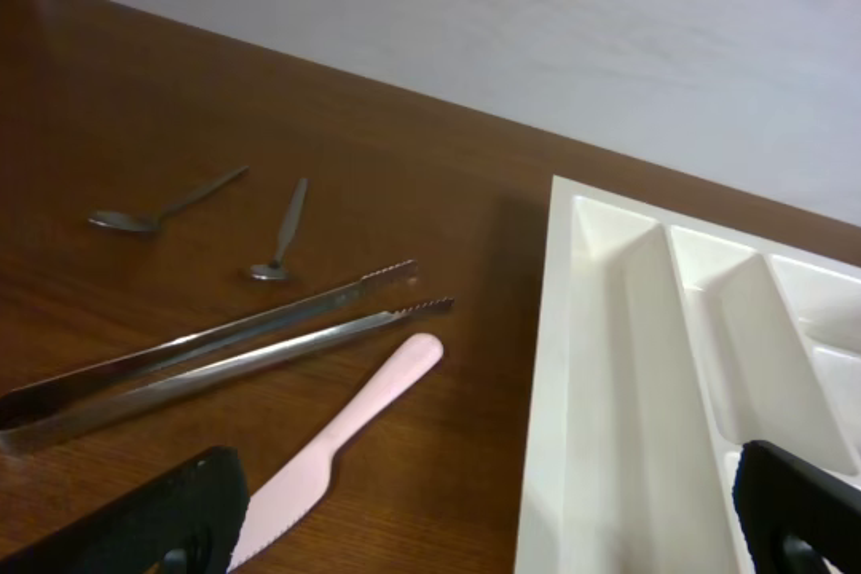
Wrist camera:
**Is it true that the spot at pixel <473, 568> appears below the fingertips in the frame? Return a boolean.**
true

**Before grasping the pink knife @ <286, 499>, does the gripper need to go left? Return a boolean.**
true

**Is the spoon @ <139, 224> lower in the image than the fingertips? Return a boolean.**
false

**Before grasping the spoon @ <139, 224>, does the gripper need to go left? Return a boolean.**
true

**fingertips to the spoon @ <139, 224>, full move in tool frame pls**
22.5 cm to the left, 3.4 cm down, 23.8 cm forward

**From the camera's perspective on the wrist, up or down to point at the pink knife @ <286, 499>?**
down

